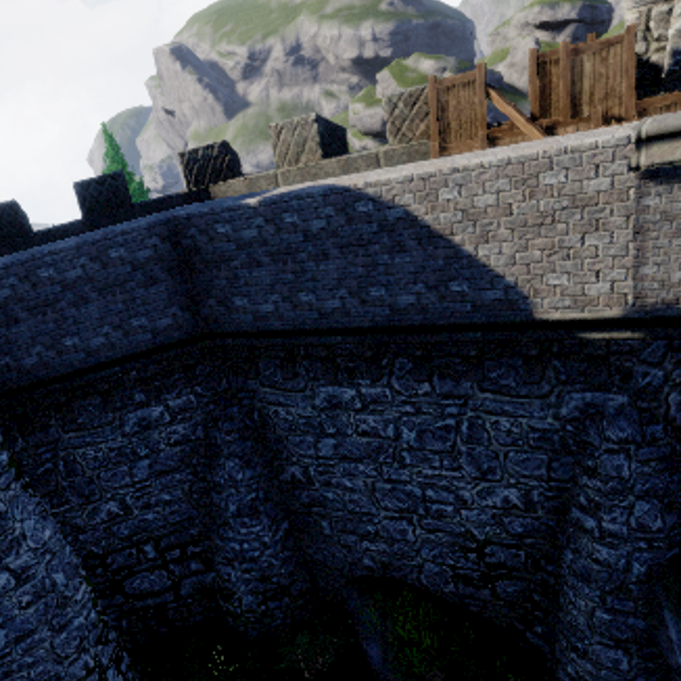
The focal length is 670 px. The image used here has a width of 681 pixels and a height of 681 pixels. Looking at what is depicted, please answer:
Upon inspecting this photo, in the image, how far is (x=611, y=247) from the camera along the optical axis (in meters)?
10.8

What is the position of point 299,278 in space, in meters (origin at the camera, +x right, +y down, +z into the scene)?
(-0.86, -1.11, 13.28)

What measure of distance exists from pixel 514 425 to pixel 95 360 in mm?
8713

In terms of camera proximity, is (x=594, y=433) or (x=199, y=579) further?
(x=199, y=579)

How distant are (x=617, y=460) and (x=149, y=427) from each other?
9786 millimetres

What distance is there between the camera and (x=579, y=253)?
11.0 metres

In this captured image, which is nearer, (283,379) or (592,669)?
(592,669)

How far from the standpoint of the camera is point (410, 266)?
12.2 meters

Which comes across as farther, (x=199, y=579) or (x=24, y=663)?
(x=199, y=579)

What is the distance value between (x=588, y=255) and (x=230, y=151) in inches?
411

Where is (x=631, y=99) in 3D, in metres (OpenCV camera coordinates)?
(4.94, -4.07, 13.63)

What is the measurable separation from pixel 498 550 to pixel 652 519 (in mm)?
3321

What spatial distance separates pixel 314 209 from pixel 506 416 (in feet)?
17.0

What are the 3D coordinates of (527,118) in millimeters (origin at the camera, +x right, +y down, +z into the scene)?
(3327, -3999, 14104)

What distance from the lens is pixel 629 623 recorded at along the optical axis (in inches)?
470

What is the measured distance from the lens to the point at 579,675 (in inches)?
499

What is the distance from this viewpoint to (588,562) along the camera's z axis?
12.4 meters

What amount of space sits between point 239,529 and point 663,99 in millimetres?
11916

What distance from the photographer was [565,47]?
13869mm

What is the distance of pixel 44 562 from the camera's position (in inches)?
487

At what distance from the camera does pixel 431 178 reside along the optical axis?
11567mm

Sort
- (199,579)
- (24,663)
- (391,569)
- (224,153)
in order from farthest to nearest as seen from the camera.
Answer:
(224,153) > (199,579) > (391,569) > (24,663)

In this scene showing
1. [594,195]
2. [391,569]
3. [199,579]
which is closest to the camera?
[594,195]
